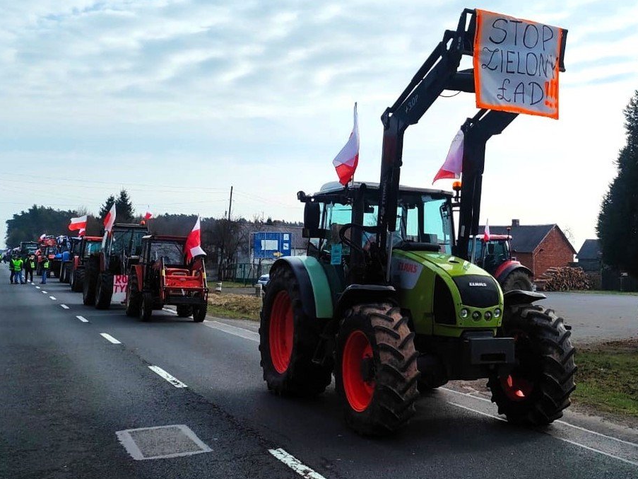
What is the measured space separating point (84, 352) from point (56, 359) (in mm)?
756

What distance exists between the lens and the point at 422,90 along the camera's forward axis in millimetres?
6470

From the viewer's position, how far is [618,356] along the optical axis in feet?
37.6

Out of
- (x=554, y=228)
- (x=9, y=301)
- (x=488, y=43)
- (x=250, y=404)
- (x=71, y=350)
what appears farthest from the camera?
(x=554, y=228)

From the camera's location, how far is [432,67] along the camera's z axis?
6464 mm

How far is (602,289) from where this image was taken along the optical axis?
1995 inches

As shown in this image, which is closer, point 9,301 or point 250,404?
point 250,404

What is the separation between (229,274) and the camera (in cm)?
5059

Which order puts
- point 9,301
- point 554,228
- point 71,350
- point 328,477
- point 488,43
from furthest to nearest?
1. point 554,228
2. point 9,301
3. point 71,350
4. point 488,43
5. point 328,477

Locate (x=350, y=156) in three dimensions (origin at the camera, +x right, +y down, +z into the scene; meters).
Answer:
(0.34, -0.90, 7.14)

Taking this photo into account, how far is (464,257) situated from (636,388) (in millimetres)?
3637

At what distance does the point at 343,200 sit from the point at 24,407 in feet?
13.9

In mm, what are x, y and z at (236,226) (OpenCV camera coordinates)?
(-6177, -1003, 49670)

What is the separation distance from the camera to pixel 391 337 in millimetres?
5702

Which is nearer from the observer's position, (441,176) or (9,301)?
(441,176)

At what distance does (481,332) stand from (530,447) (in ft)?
3.62

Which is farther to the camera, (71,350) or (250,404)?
(71,350)

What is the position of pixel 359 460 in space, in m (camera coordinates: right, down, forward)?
(0.34, 1.81, 5.33)

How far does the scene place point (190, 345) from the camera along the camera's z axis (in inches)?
493

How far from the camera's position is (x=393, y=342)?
224 inches

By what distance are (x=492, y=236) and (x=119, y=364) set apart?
48.6 ft

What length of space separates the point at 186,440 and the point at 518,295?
3.60 metres

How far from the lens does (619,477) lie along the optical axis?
4987 millimetres
